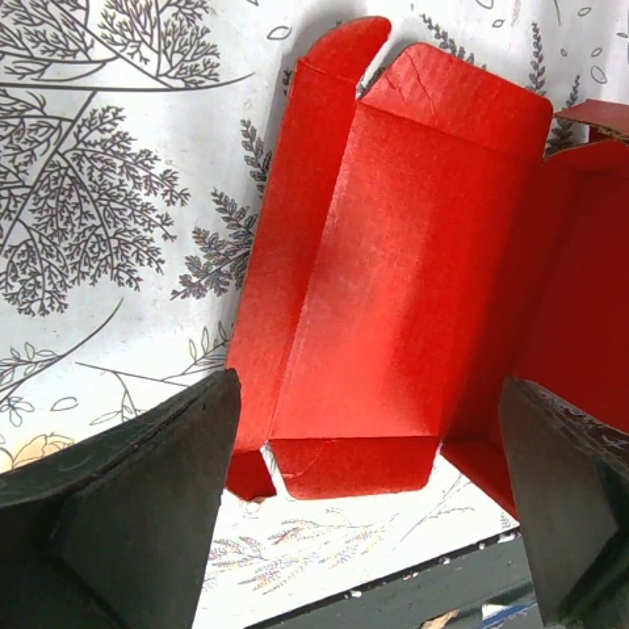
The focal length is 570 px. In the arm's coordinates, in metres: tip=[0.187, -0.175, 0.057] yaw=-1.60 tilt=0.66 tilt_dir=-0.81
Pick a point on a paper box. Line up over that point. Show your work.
Paper box: pixel (465, 264)
Spot straight below the gripper: (304, 327)
Error right in the image ≈ 0.063 m
Error up in the image ≈ 0.013 m
Image right, in the arm's axes = (cos(yaw), sin(yaw)) = (cos(-1.60), sin(-1.60)) = (-0.029, -1.000)
Image up, in the arm's axes = (-sin(yaw), cos(yaw)) = (1.000, -0.029)
Move = error right · image right + error up · image up = 0.063 · (-0.029, -1.000) + 0.013 · (1.000, -0.029) = (0.011, -0.063) m
New position = tip + move = (0.187, -0.175) + (0.011, -0.063) = (0.198, -0.238) m
Length of the move = √(0.011² + (-0.063)²) = 0.064 m
Already lined up (within 0.02 m)? 0.064 ≥ 0.02, so no
